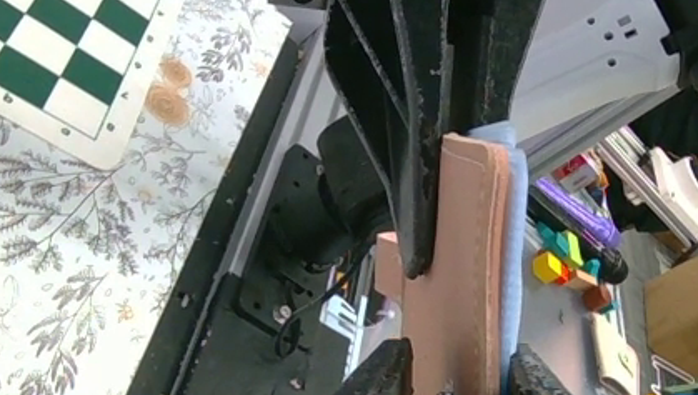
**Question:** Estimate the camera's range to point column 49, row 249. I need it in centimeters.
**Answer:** Estimated at 47.0 cm.

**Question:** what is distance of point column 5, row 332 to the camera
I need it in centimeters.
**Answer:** About 42.5 cm from the camera.

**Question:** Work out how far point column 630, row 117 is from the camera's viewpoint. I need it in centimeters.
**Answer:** Roughly 80.2 cm from the viewpoint.

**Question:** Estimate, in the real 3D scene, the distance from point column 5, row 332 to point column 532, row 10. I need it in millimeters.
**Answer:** That's roughly 367 mm.

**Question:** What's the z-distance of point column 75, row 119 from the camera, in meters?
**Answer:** The camera is 0.536 m from point column 75, row 119.

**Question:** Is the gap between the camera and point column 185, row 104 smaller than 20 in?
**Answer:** No

